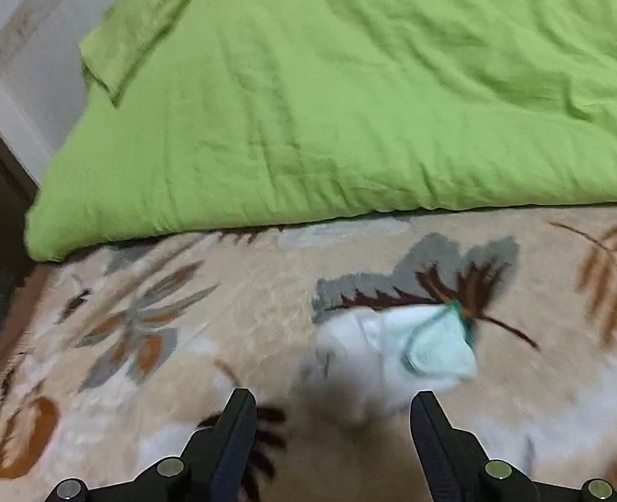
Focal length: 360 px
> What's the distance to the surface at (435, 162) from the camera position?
26 cm
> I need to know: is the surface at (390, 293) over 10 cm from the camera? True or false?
true
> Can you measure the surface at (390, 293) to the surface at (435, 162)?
11 cm
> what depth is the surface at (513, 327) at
19 cm
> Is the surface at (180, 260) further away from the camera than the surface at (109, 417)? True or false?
true
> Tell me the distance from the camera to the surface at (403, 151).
27 cm
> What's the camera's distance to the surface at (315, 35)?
30 cm
